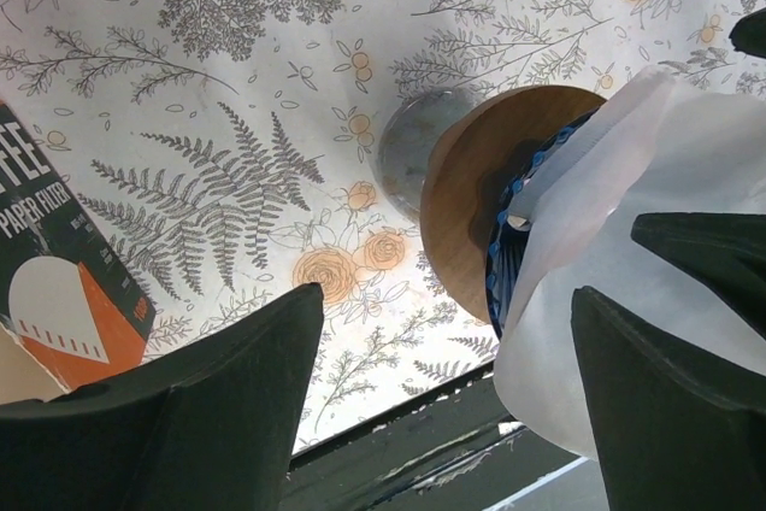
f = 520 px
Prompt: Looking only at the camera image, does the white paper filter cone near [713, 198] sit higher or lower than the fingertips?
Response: higher

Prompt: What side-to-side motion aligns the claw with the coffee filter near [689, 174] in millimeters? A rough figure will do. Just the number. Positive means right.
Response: 64

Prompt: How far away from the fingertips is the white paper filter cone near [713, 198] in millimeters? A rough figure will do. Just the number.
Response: 79

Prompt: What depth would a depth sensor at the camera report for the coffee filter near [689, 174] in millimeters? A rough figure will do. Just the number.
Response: 136

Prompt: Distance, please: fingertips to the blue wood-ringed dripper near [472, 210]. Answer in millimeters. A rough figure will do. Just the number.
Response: 52

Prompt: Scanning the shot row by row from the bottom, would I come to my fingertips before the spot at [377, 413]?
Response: no

